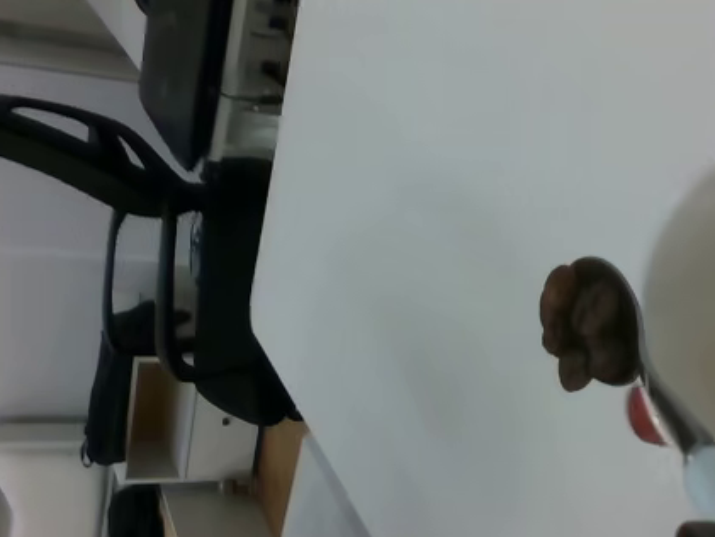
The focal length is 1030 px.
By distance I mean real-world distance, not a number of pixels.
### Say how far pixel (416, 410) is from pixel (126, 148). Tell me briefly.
Roughly 5.3ft.

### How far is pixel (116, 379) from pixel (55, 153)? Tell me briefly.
That's roughly 2.6ft.

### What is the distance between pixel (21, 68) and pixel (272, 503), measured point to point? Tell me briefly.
It's about 4.1ft.

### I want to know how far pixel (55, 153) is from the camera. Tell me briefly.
6.4ft or so.

